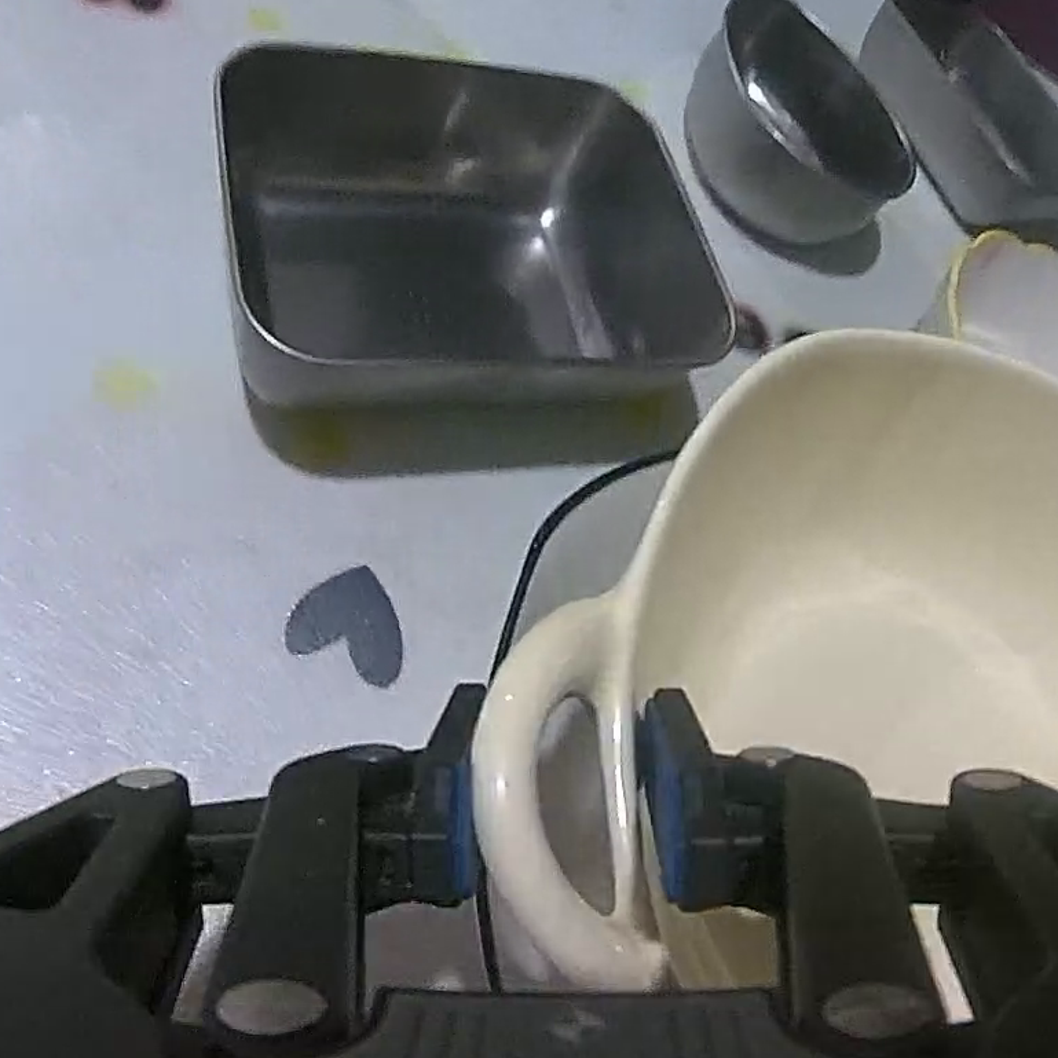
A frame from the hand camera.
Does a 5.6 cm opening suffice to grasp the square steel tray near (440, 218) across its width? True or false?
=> false
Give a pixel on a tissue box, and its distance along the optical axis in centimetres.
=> The camera can't see the tissue box from here.
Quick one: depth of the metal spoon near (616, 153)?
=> I'd need a view that shows the metal spoon, and this one doesn't.
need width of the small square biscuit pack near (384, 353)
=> I can't find the small square biscuit pack in this picture.
